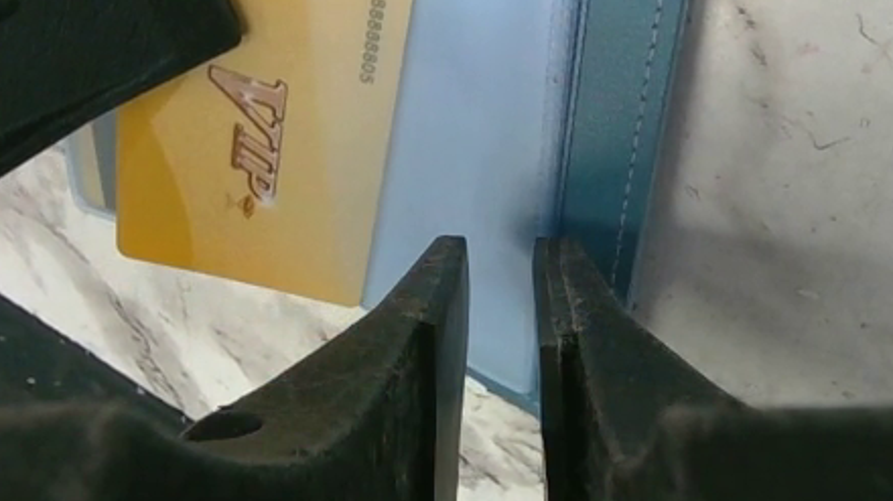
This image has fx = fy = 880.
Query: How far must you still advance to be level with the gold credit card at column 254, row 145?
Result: 3.0 cm along the approach axis.
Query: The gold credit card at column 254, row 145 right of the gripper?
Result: no
